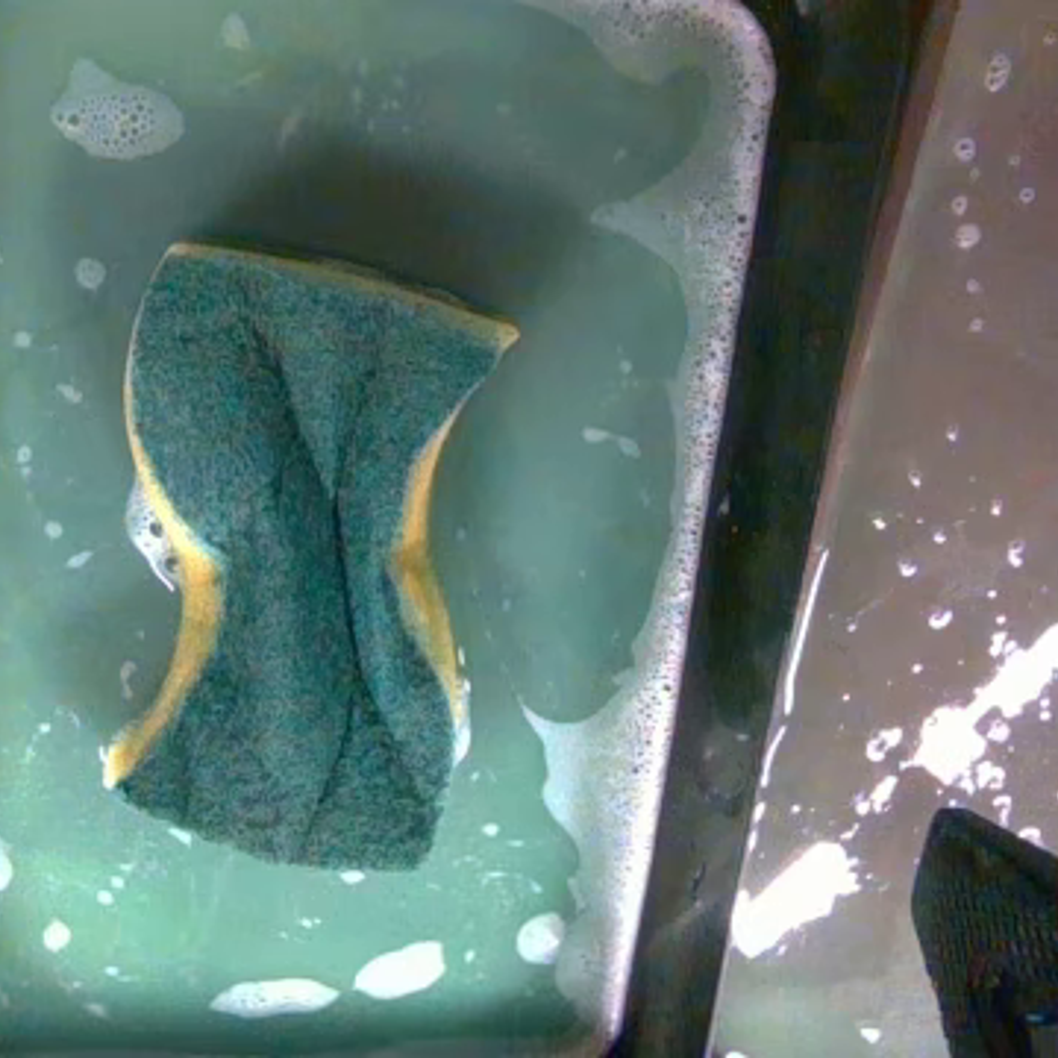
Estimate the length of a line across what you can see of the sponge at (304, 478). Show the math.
Real span ~ 11.9 cm
Endpoints: (255, 854), (333, 262)
Span in the image = sqrt((333 - 255)**2 + (854 - 262)**2) = 597 px
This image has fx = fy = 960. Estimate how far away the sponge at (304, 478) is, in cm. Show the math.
Depth = focal length * real span / span in the image = 960 * 11.9 / 597 = 19.1 cm
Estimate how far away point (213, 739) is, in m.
0.189
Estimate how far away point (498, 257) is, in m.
0.196
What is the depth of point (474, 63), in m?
0.186
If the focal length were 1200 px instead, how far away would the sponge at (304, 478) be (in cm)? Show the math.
Depth = focal length * real span / span in the image = 1200 * 11.9 / 597 = 23.9 cm
